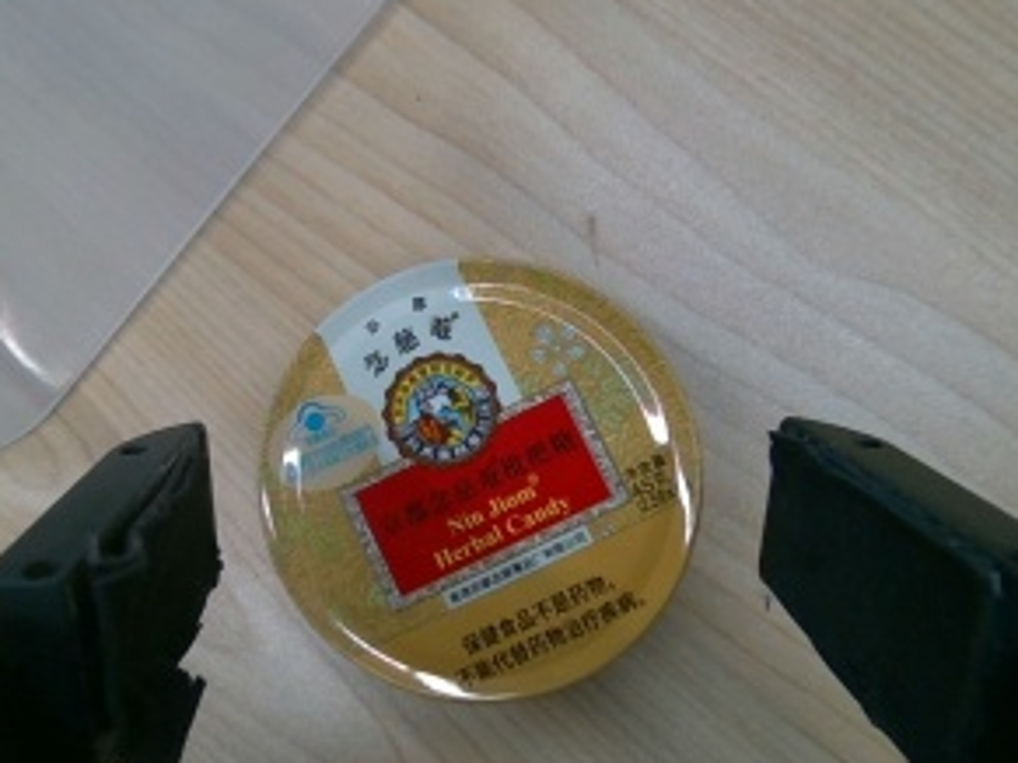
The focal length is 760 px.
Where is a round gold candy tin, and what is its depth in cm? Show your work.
Pixel: (481, 460)
Opposite edges: (481, 264), (481, 698)
Apparent span = 698 − 264 = 434 px
True span ≈ 6.8 cm
Distance = focal length × true span ÷ apparent span = 760 × 6.8 ÷ 434 = 11.9 cm
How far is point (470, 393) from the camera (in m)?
0.121
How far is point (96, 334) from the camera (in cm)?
14.9
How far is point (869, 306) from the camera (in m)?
0.138
